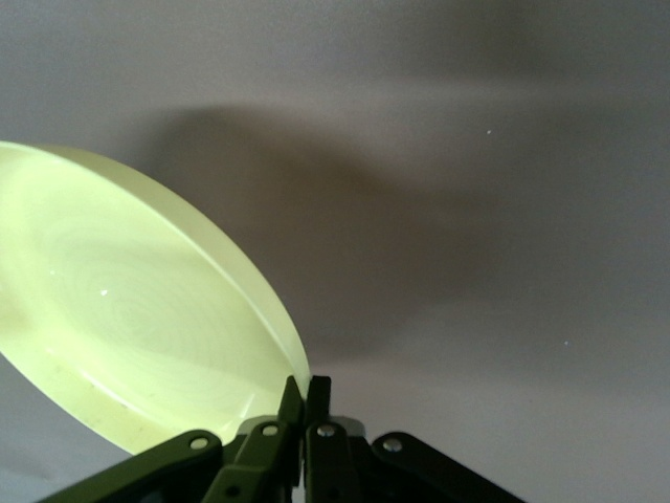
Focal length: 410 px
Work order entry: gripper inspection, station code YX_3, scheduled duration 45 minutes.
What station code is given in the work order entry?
The station code given in the work order entry is YX_3.
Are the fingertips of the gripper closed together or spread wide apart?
The fingertips of the gripper are closed together.
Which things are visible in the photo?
The photo shows a yellow-green dish, a black gripper and a plain grey surface with shadows on it.
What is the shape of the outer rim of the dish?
Round and smoothly curved.
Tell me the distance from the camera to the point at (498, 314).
Depth: 234 mm.
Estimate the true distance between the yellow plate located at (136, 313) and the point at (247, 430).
~85 mm
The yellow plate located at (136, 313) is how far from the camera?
177 mm from the camera.
